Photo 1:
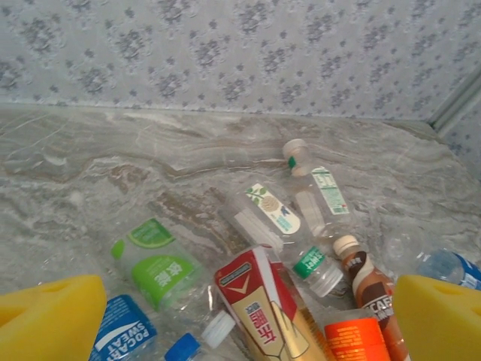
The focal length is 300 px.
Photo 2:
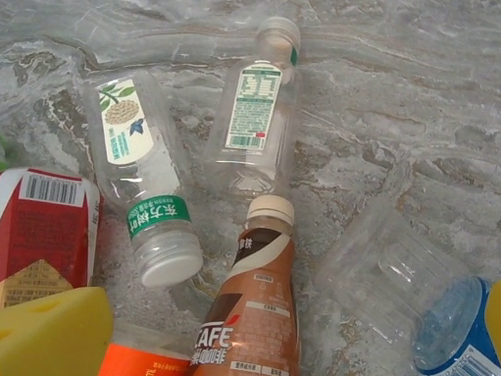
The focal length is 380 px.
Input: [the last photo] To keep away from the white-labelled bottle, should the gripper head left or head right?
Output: right
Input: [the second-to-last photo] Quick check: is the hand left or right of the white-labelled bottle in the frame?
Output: left
